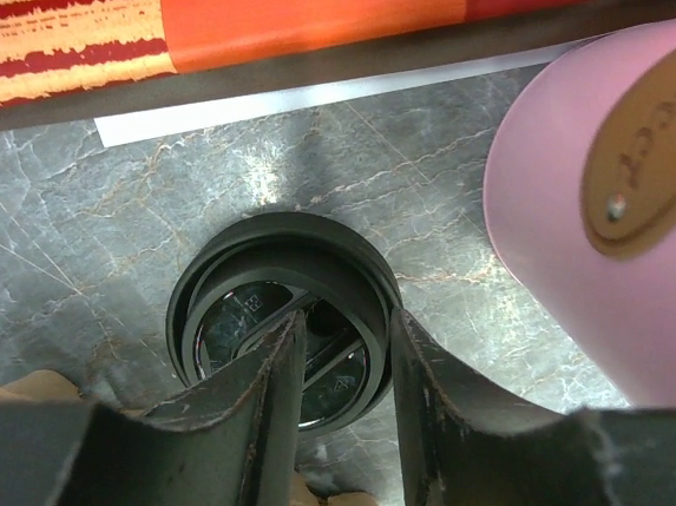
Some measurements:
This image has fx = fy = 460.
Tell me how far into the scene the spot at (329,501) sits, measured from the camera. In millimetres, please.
Maybe 215mm.

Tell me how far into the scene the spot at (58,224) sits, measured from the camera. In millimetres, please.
Roughly 176mm from the viewpoint.

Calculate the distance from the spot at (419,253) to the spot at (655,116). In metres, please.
Somewhere around 0.10m.

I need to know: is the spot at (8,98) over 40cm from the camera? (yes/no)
No

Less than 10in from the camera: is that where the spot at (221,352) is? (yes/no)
Yes

